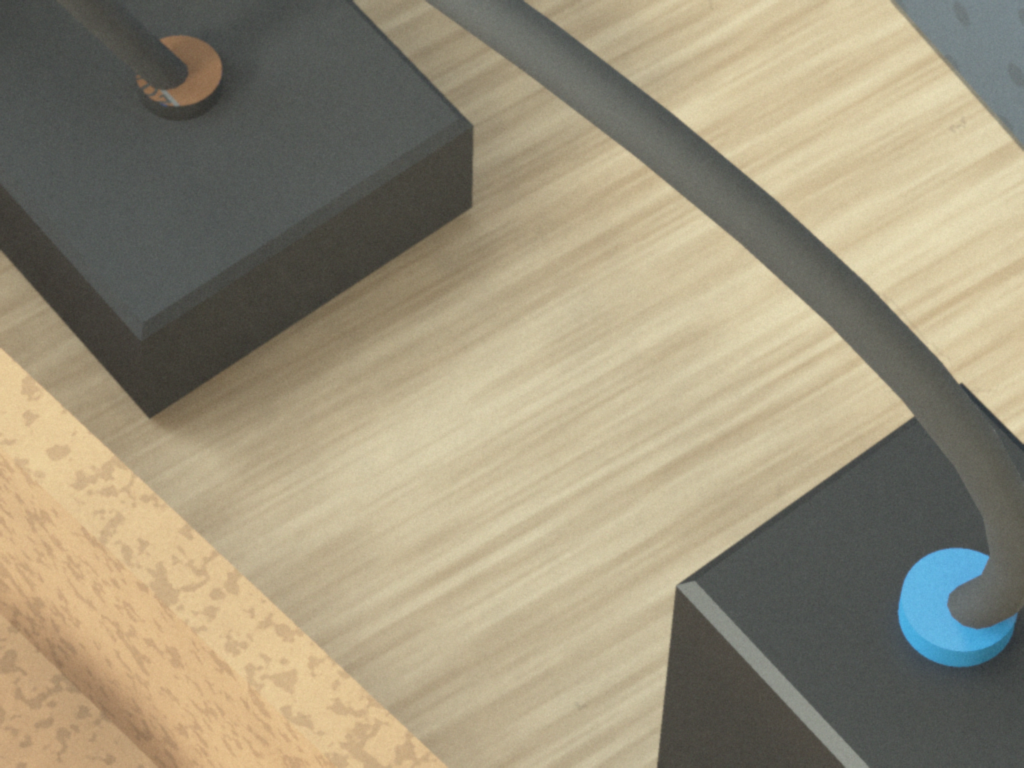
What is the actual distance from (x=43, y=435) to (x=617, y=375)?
139 millimetres

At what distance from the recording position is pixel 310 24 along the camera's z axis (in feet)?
2.68

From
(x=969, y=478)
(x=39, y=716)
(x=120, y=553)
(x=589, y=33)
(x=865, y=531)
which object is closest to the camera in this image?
(x=969, y=478)

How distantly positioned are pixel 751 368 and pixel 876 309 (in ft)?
0.75

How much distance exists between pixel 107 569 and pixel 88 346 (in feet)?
0.35

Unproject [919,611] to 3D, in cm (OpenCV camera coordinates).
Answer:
(6.2, 3.5, 64.4)

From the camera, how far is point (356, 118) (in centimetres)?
80.5

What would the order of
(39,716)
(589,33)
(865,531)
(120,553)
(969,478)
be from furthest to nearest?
1. (589,33)
2. (39,716)
3. (120,553)
4. (865,531)
5. (969,478)

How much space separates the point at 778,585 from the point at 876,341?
2.92 inches

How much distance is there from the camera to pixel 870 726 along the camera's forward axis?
0.64m

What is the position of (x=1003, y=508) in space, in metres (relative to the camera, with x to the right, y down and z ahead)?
(0.071, 0.018, 0.609)

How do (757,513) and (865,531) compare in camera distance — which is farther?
(757,513)

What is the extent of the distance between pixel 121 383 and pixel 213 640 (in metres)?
0.12

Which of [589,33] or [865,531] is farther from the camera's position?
[589,33]

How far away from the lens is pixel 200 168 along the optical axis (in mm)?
799

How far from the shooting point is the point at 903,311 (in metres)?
0.82

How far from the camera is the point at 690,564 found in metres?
0.79

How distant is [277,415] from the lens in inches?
31.80

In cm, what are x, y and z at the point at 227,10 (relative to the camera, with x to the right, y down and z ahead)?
(-5.5, -7.2, 81.8)

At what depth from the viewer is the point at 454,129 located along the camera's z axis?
80.5cm

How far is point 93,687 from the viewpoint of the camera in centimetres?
76.4

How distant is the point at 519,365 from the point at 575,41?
24.5cm
